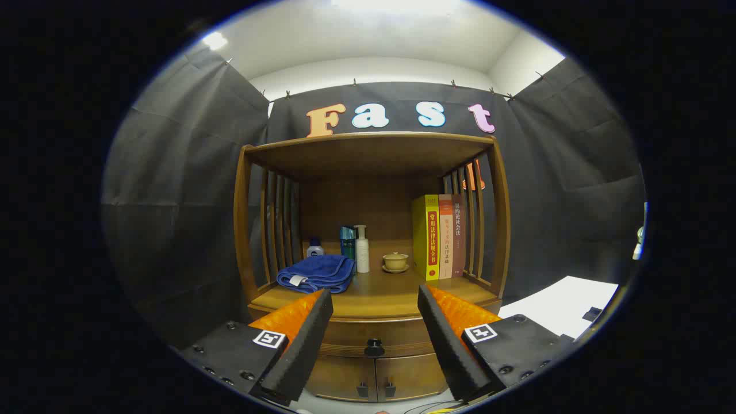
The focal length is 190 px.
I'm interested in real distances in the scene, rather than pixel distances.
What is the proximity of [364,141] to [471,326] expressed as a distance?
0.374 m

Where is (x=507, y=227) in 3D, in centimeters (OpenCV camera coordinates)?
(26.7, 2.9, 30.3)

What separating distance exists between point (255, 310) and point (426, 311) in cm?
37.0

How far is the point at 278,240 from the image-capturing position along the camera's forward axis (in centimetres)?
49.3

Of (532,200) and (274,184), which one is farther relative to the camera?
(532,200)

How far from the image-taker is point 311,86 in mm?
901

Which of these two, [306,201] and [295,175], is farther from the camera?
[306,201]

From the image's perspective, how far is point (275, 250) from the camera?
0.454 metres

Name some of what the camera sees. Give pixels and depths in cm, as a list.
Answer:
- folded blue towel (317,273): 42.2 cm
- small lidded cup (395,261): 56.3 cm
- wooden cabinet (371,229): 65.9 cm
- countertop (379,293): 41.1 cm
- drawer (374,332): 28.5 cm

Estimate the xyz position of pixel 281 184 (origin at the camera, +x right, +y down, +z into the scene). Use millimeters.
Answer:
(-274, -103, 517)

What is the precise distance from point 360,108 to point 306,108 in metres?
0.318

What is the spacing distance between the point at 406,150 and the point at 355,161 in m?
0.141

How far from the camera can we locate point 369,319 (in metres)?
0.294

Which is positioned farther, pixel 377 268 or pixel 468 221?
pixel 377 268

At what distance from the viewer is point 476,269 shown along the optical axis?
0.405 meters

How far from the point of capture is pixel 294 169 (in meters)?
0.495

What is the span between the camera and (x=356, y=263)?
1.984 ft

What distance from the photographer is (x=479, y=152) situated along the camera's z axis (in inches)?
15.34
